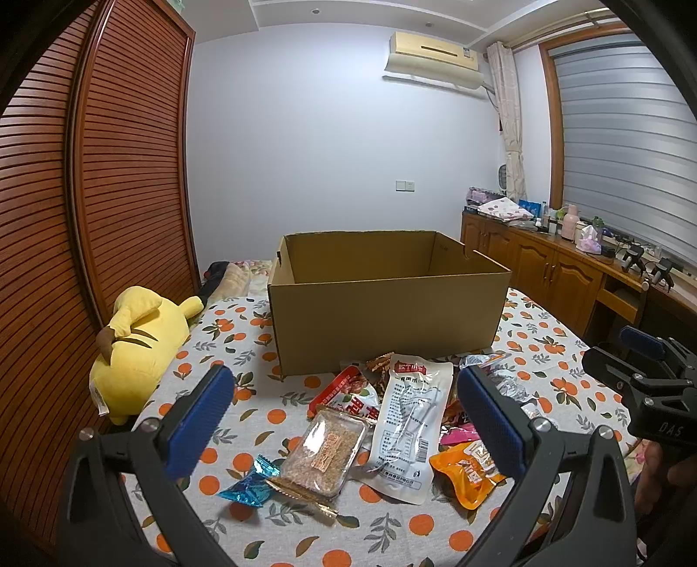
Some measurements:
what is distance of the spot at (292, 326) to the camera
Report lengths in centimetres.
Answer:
Approximately 28.5 cm.
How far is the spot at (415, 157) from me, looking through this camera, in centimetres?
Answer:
Close to 203.4 cm.
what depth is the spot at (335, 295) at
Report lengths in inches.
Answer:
I'd estimate 10.8 in.
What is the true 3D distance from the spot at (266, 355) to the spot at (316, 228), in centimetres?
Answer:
Roughly 193.6 cm.
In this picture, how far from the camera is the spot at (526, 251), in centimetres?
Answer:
Roughly 148.2 cm from the viewpoint.
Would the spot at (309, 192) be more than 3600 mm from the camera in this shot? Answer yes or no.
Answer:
no
